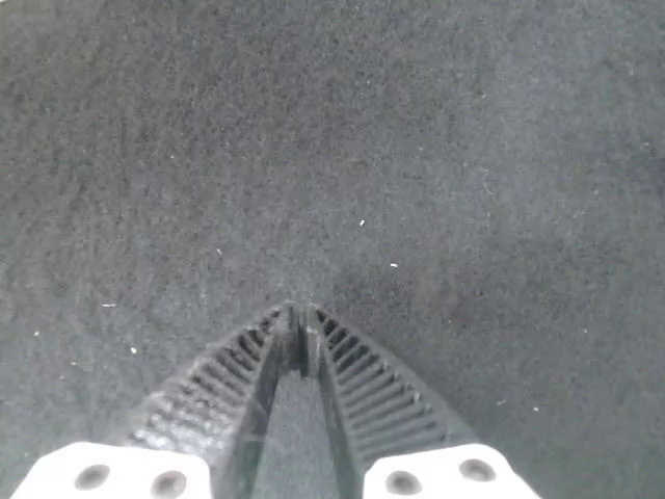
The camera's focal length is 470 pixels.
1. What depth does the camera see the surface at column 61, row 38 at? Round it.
16 cm
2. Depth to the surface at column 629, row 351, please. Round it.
15 cm
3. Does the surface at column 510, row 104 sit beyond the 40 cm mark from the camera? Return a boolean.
false
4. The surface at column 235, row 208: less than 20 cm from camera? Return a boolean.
true
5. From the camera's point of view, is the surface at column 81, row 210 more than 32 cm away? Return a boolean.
false
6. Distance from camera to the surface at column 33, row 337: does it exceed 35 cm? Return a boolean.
false
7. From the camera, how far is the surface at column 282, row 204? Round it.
15 cm
